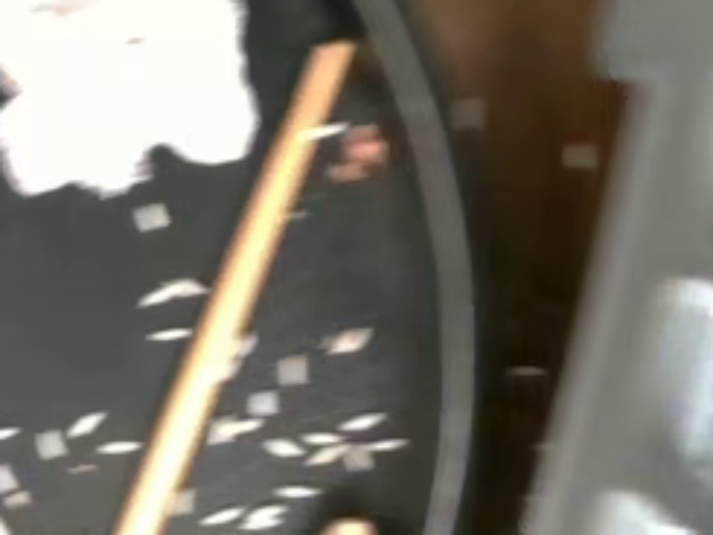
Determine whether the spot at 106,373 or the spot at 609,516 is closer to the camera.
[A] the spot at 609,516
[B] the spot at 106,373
[A]

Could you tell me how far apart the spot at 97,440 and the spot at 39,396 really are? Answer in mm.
17 mm

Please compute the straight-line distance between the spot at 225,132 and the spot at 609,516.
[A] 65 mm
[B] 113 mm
[B]

